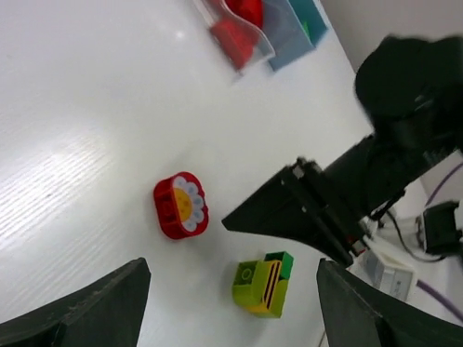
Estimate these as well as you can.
### Forward gap along the tool axis between gripper tips and the blue container at pixel column 295, row 28 (meters)? Round it. Leave out the unit.
0.43

### The blue container at pixel column 295, row 28, left of the hand or right of it?
right

